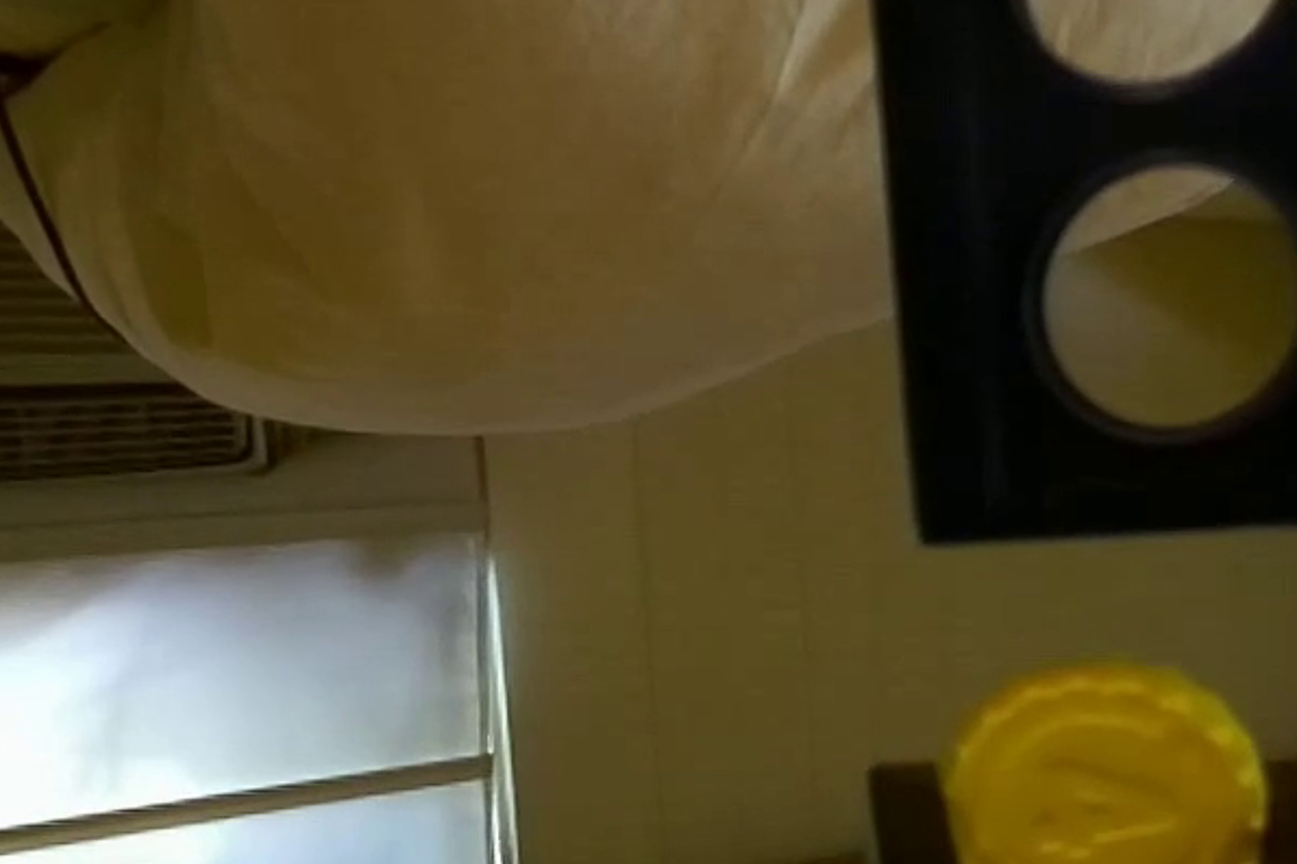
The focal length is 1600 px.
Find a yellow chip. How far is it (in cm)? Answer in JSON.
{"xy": [1104, 786], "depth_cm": 15.6}
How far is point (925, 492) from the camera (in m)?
0.155
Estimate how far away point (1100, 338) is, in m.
1.521
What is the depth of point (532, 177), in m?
0.439
